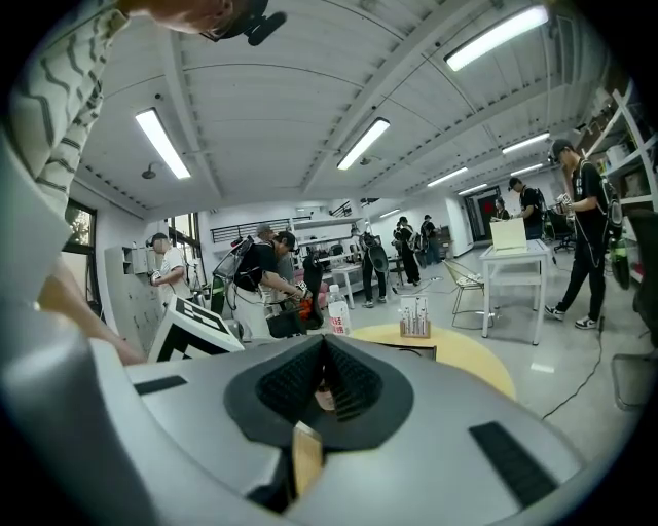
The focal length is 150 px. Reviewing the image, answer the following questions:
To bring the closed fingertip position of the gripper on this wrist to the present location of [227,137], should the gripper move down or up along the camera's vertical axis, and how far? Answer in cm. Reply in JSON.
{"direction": "up", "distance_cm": 172.3}

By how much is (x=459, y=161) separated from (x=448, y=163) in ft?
1.021

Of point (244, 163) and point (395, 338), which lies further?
point (244, 163)

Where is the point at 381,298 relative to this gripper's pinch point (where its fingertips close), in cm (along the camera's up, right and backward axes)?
(-62.5, 96.2, -258.3)

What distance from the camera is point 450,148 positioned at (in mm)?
2434

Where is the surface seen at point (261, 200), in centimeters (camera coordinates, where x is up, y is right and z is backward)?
(136.2, -152.3, -323.0)

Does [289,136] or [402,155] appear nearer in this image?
[289,136]

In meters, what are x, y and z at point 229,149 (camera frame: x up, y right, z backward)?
(1.653, -1.468, -1.778)

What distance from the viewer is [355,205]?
408.8 cm

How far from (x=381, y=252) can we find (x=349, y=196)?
222.2 centimetres

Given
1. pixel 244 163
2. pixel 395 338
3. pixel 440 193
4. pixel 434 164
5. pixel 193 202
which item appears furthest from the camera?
pixel 440 193

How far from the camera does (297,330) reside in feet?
4.483

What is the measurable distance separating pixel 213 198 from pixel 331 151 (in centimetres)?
263.2

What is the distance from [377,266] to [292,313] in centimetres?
166.7

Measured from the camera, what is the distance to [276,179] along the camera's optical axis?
299.1 centimetres

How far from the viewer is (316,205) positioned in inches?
178.92

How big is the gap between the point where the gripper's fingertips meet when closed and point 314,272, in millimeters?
1587

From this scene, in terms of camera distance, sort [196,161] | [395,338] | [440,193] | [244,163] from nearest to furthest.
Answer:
[395,338], [196,161], [244,163], [440,193]

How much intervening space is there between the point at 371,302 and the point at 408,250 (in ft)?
4.925

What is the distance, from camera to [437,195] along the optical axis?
13.111 ft

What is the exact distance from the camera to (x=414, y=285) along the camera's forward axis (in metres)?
3.197

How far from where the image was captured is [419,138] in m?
2.209

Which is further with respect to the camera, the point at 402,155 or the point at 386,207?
the point at 386,207

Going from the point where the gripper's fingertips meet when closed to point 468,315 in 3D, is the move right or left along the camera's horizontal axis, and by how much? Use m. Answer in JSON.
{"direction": "right", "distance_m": 1.707}

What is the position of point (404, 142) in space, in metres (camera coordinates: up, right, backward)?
(2.246, 1.424, -2.348)

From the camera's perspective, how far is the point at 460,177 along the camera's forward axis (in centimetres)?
364.3

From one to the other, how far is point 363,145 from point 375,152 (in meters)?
0.983
